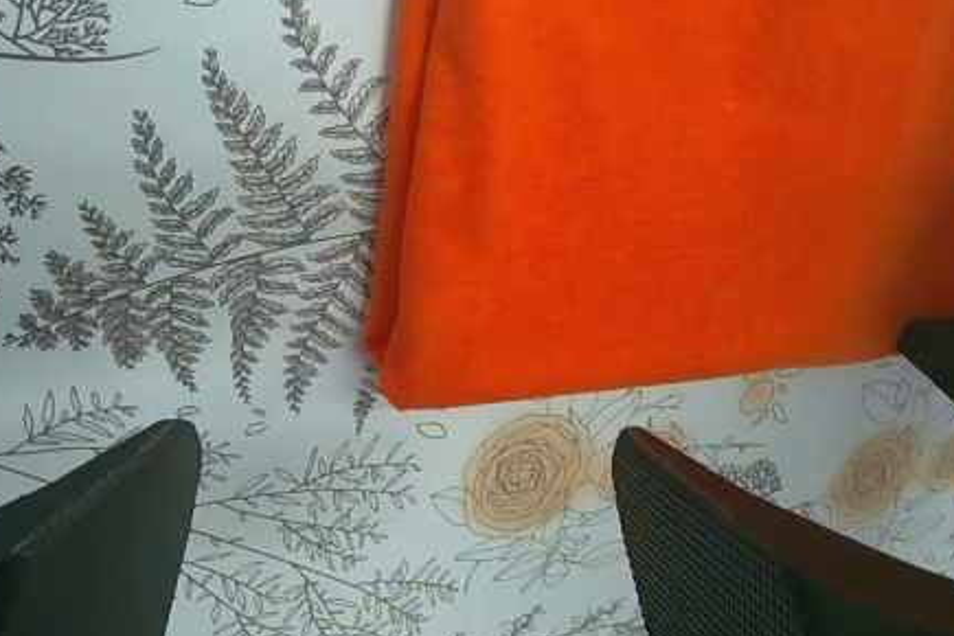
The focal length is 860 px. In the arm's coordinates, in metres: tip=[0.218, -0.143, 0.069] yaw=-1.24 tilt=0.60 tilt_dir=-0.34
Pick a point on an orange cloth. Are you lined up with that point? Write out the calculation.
Orange cloth: pixel (746, 75)
Spot straight below the gripper: (304, 327)
Error right in the picture: about 0.100 m
Error up in the picture: about 0.053 m
Picture right, in the arm's axes = (cos(yaw), sin(yaw)) = (cos(-1.24), sin(-1.24)) = (0.325, -0.946)
Picture up, in the arm's axes = (-sin(yaw), cos(yaw)) = (0.946, 0.325)
Move = error right * picture right + error up * picture up = 0.100 * (0.325, -0.946) + 0.053 * (0.946, 0.325) = (0.083, -0.077) m
Target = tip + move = (0.218, -0.143) + (0.083, -0.077) = (0.301, -0.220) m
Distance to move = sqrt(0.083^2 + (-0.077)^2) = 0.113 m
Lined up (within 0.02 m)? 0.113 >= 0.02, so no
